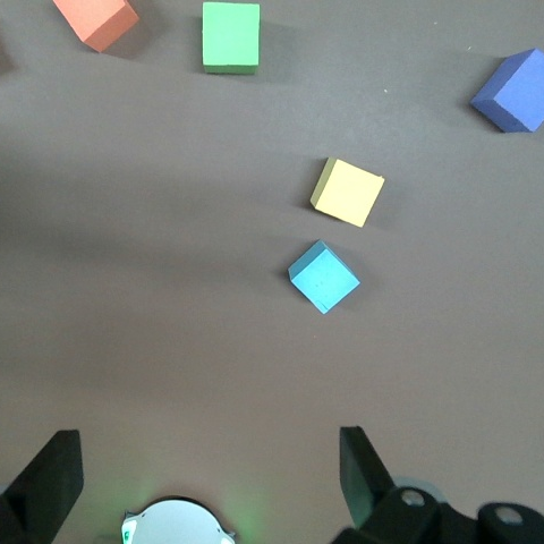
L/R offset to the green cube from the tips? [inches]
0.2 inches to the right
Teleop check: in the wrist view, should I jog up or down to line up with the green cube, and how far?
A: 11.2 inches up
B: 11.2 inches down
A
fingertips to the green cube, forward component along the tool axis only?
A: 12.9 inches
B: 3.6 inches
C: 6.8 inches
A
